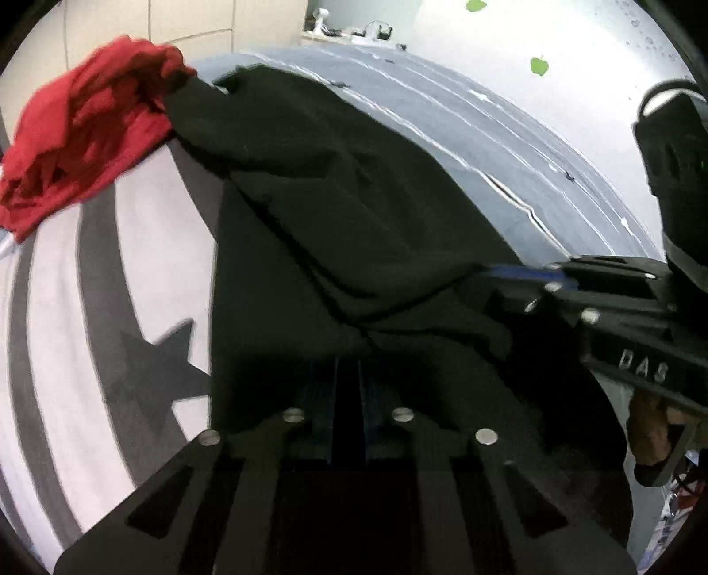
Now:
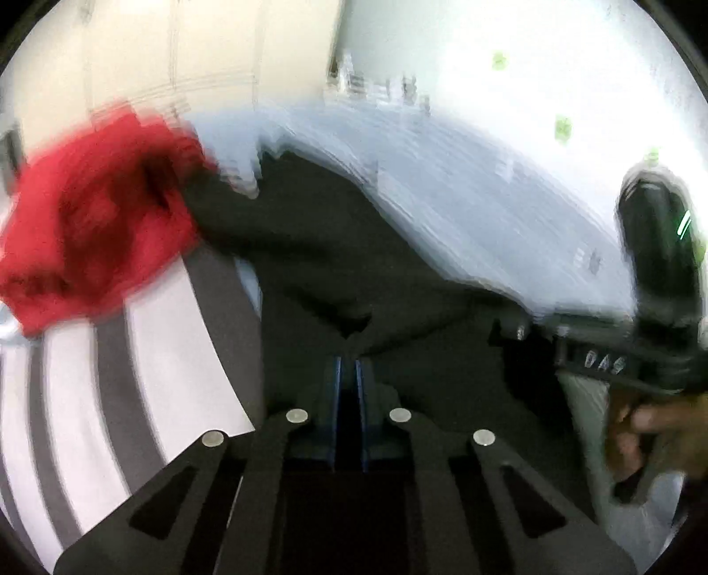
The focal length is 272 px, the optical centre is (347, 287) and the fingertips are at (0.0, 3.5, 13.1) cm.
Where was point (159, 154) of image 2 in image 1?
[151, 63]
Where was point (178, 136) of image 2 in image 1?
[167, 48]
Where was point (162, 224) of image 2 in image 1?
[149, 120]
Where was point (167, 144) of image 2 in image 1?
[158, 54]
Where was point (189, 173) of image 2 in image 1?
[174, 77]
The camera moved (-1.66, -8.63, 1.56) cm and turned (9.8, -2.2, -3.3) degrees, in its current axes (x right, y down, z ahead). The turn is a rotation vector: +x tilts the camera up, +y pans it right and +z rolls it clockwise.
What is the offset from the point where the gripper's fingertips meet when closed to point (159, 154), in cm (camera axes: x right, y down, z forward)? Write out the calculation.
Match in image 1: (151, 63)
Lens distortion: too large to triangulate
Depth: about 16.0 cm
Right of the camera: about -15.2 cm
Down from the camera: about -10.8 cm
Offset = (right, down, depth) - fingertips = (-15.2, -10.8, 16.0) - (0.0, 3.5, 13.1) = (-15.2, -14.3, 2.9) cm
Would closing now pinch that exact spot? no
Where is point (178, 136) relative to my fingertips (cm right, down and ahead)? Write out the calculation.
Match in image 1: (167, 48)
Lens distortion: too large to triangulate
Depth: about 17.5 cm
Right of the camera: about -14.8 cm
Down from the camera: about -13.2 cm
Offset = (right, down, depth) - fingertips = (-14.8, -13.2, 17.5) - (0.0, 3.5, 13.1) = (-14.8, -16.7, 4.4) cm
Would closing now pinch that exact spot? no
